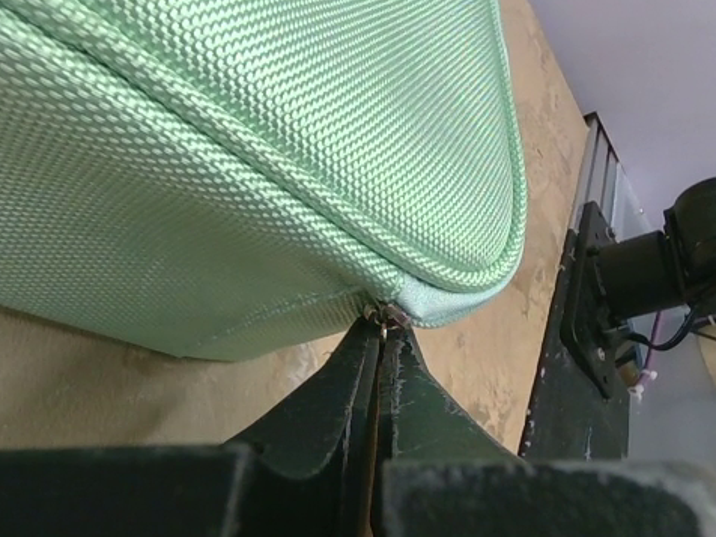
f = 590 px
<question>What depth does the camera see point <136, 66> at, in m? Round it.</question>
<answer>0.08 metres</answer>
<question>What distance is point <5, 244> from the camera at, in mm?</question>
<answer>118 millimetres</answer>
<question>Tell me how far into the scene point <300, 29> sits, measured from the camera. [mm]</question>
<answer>107 millimetres</answer>
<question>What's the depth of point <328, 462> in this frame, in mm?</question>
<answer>66 millimetres</answer>
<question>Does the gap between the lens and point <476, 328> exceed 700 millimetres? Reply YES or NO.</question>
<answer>NO</answer>
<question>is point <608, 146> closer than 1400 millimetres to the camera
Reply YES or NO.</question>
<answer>YES</answer>
